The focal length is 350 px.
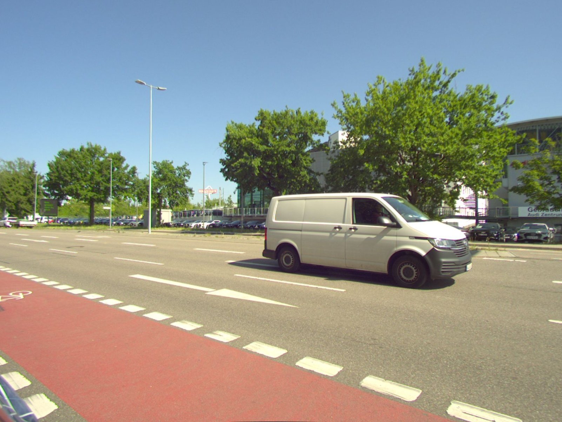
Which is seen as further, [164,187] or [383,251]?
[164,187]

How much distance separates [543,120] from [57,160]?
6668cm

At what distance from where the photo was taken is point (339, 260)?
25.5 feet

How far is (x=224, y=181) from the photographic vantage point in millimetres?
31393

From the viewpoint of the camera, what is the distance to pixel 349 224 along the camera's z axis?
878 centimetres

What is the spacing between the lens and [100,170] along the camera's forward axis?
55386 mm

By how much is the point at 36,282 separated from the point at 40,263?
4.01m

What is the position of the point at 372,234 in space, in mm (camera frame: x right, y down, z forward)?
(1906, 477, 7343)

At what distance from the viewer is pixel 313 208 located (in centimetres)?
836

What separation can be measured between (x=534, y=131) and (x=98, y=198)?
5961 centimetres

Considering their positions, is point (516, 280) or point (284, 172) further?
point (284, 172)

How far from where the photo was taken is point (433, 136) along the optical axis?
24.6 m

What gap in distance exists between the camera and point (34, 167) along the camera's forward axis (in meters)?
75.8

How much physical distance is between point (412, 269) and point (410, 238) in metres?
0.60

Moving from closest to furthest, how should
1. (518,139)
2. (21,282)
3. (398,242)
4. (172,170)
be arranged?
1. (398,242)
2. (21,282)
3. (518,139)
4. (172,170)

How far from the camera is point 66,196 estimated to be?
58.6 m

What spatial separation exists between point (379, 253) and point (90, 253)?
12199 mm

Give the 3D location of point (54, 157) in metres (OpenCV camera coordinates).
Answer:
(-37.80, -8.72, 57.94)

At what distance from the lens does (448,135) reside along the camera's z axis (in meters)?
20.9

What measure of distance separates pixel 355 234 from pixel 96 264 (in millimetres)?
8157

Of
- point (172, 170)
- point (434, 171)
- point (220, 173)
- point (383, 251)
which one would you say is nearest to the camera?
point (383, 251)

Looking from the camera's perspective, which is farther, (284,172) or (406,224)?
(284,172)

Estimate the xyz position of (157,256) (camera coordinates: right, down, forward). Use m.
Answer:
(-4.53, 1.63, 12.84)
